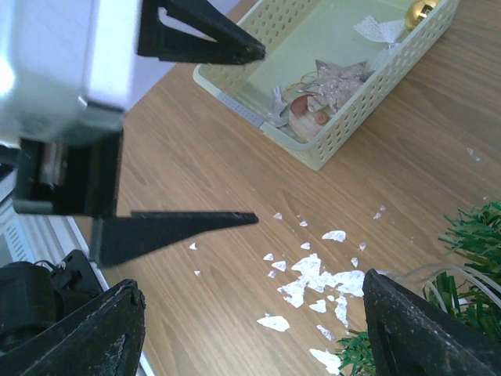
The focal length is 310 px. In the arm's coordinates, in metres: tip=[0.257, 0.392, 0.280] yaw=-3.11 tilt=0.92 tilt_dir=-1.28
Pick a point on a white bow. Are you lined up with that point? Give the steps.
White bow: pixel (387, 33)
Going straight down, the gripper lands at: (334, 316)
Offset right in the image ≈ 0.113 m
Offset up in the image ≈ 0.352 m
Image right, in the arm's axes = (cos(yaw), sin(yaw)) = (cos(-3.11), sin(-3.11)) = (-1.000, -0.032)
Image up, in the arm's axes = (-sin(yaw), cos(yaw)) = (0.032, -1.000)
Move = offset right × image right + offset up × image up = 0.113 × (-1.000, -0.032) + 0.352 × (0.032, -1.000) = (-0.102, -0.356) m
New position = tip + move = (0.257, 0.392) + (-0.102, -0.356) = (0.155, 0.036) m
Length of the move = √((-0.102)² + (-0.356)²) = 0.370 m
Lined up (within 0.02 m)? 0.370 ≥ 0.02, so no
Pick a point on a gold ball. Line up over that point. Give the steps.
Gold ball: pixel (415, 15)
Going straight down, the gripper lands at: (334, 316)
Offset right in the image ≈ 0.144 m
Offset up in the image ≈ 0.346 m
Image right, in the arm's axes = (cos(yaw), sin(yaw)) = (cos(-3.11), sin(-3.11)) = (-1.000, -0.032)
Image up, in the arm's axes = (-sin(yaw), cos(yaw)) = (0.032, -1.000)
Move = offset right × image right + offset up × image up = 0.144 × (-1.000, -0.032) + 0.346 × (0.032, -1.000) = (-0.133, -0.351) m
New position = tip + move = (0.257, 0.392) + (-0.133, -0.351) = (0.124, 0.041) m
Length of the move = √((-0.133)² + (-0.351)²) = 0.375 m
Lined up before the move (within 0.02 m)? 0.375 ≥ 0.02, so no
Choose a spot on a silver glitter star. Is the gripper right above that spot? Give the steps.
Silver glitter star: pixel (337, 84)
Going straight down, the gripper lands at: (334, 316)
Offset right in the image ≈ 0.038 m
Offset up in the image ≈ 0.264 m
Image right, in the arm's axes = (cos(yaw), sin(yaw)) = (cos(-3.11), sin(-3.11)) = (-1.000, -0.032)
Image up, in the arm's axes = (-sin(yaw), cos(yaw)) = (0.032, -1.000)
Move = offset right × image right + offset up × image up = 0.038 × (-1.000, -0.032) + 0.264 × (0.032, -1.000) = (-0.030, -0.265) m
New position = tip + move = (0.257, 0.392) + (-0.030, -0.265) = (0.227, 0.127) m
Length of the move = √((-0.030)² + (-0.265)²) = 0.267 m
Lined up (within 0.02 m)? 0.267 ≥ 0.02, so no
